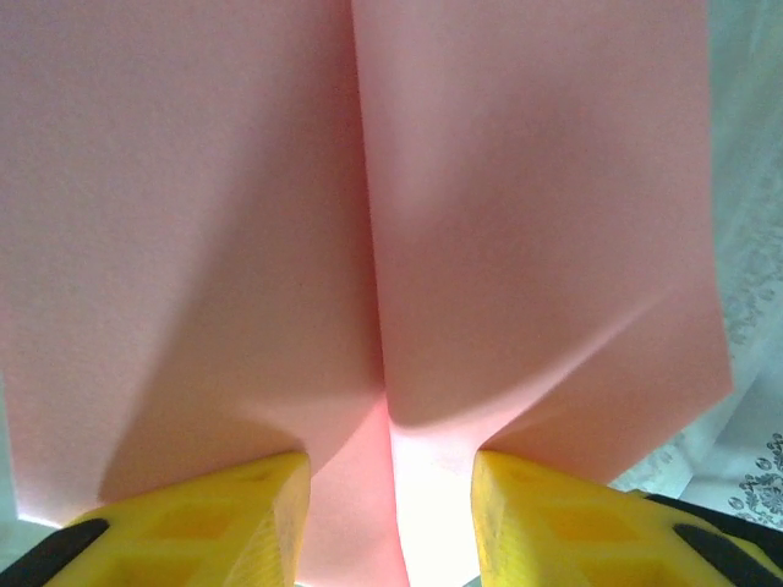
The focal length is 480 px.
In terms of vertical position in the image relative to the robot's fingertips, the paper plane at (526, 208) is further up.
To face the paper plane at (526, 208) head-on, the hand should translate 3 cm to the right and 5 cm up.
